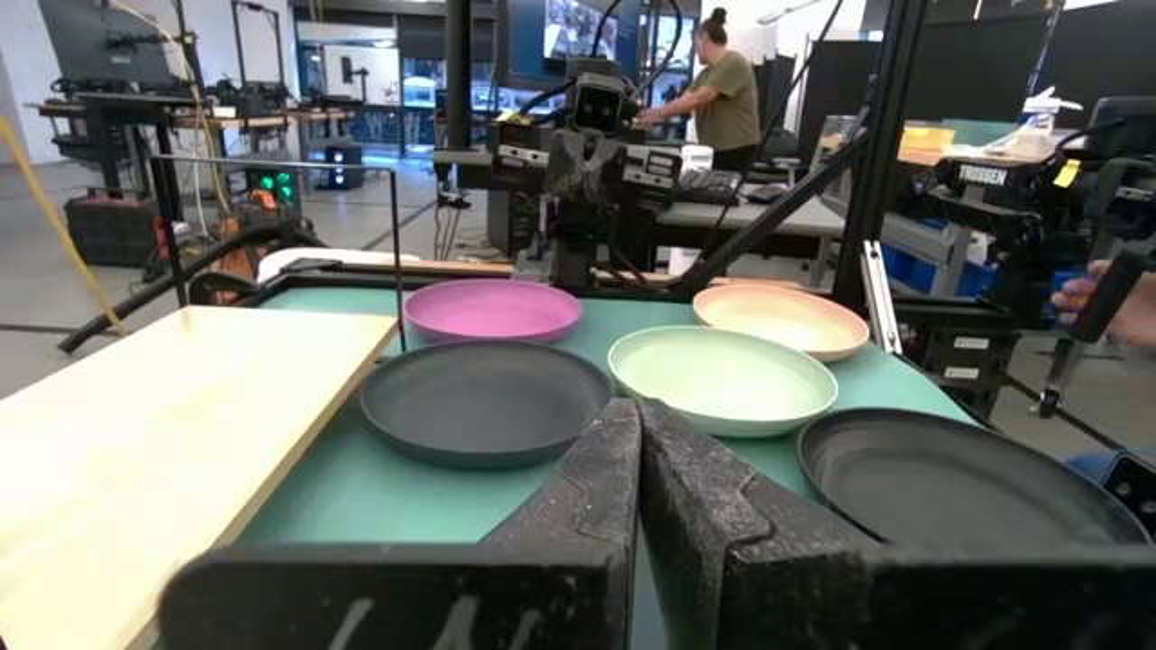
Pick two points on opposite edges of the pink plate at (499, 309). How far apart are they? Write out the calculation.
Real span ≈ 18.9 cm
Opposite edges: (405, 309), (580, 312)
Apparent span = √((580 - 405)² + (312 - 309)²) = 175 px
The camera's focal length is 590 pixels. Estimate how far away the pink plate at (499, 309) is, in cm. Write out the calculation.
Distance from the camera = focal length · real span / apparent span = 590 · 18.9 / 175 = 63.7 cm
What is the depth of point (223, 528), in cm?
27.1
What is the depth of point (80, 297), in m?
2.929
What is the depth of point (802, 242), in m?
1.046
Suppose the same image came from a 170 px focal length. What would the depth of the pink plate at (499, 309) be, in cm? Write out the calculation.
Distance from the camera = focal length · real span / apparent span = 170 · 18.9 / 175 = 18.4 cm
